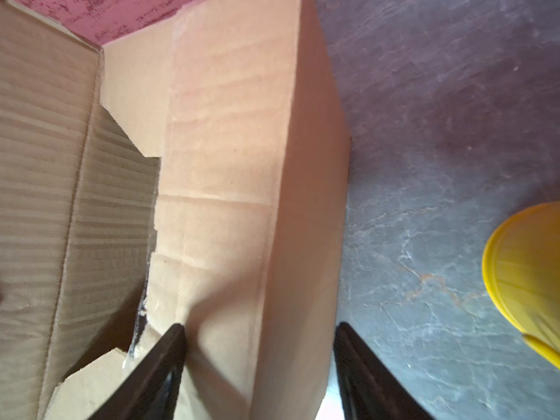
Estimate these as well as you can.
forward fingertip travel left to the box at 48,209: 67 millimetres.
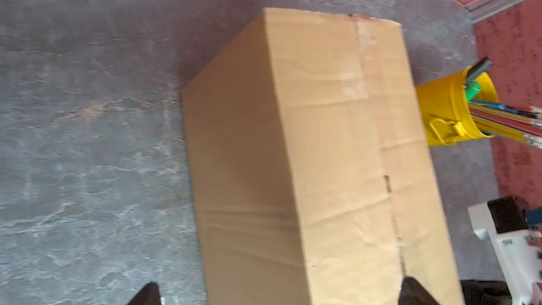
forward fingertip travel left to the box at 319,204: 72 millimetres.
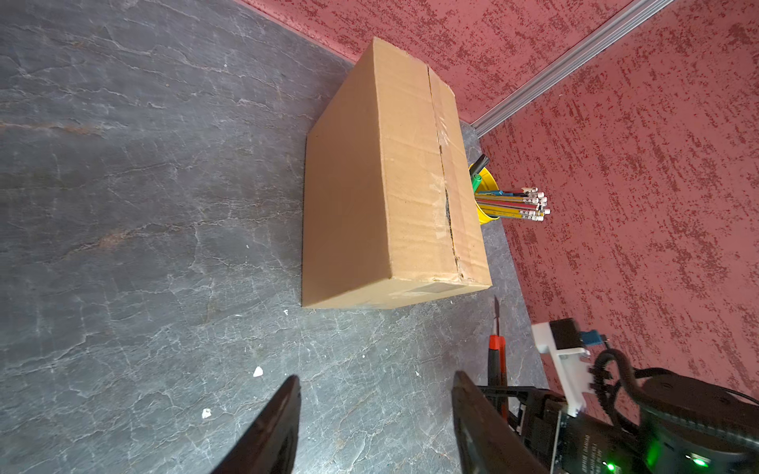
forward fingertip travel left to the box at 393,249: 110 millimetres.
